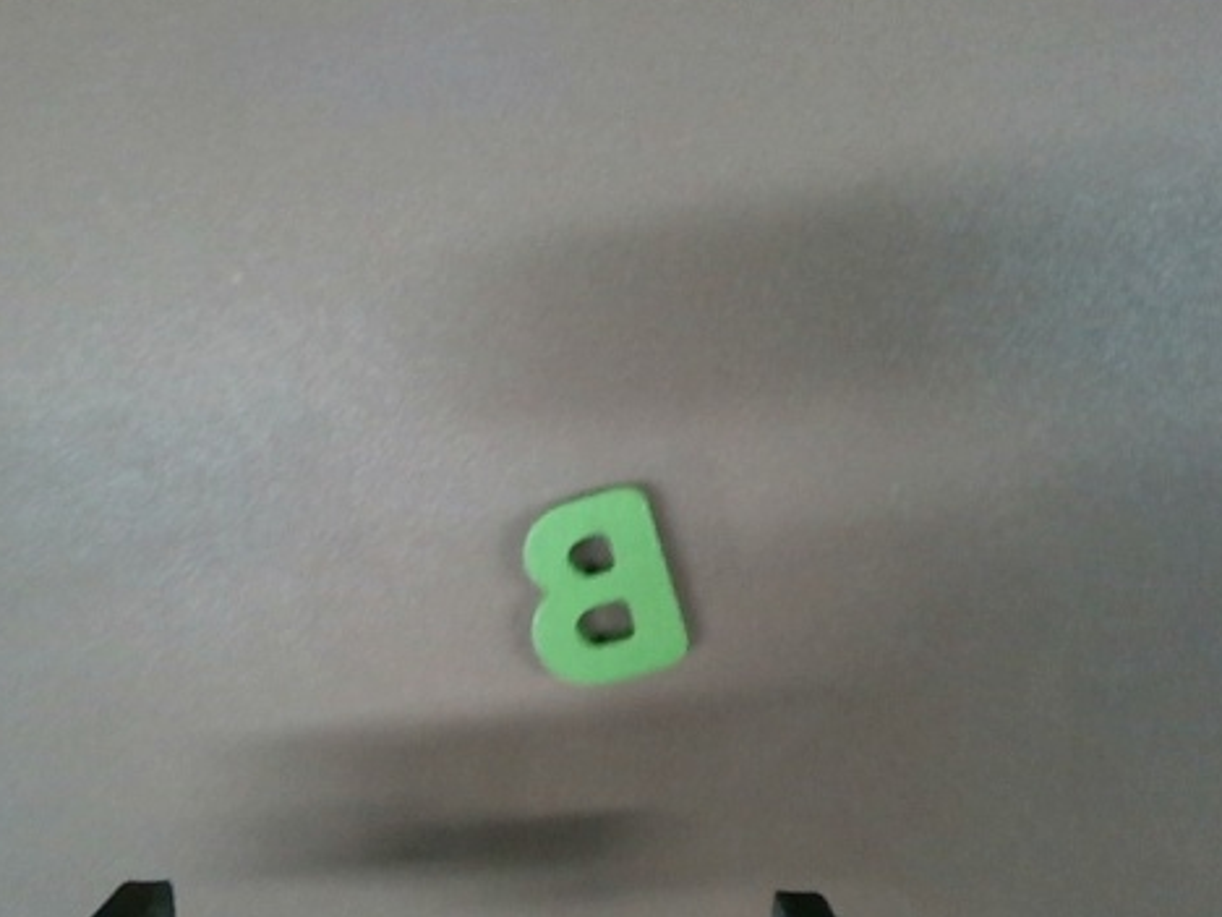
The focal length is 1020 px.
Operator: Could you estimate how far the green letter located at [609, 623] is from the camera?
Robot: Around 175 millimetres.
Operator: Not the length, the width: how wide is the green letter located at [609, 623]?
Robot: Around 22 millimetres.
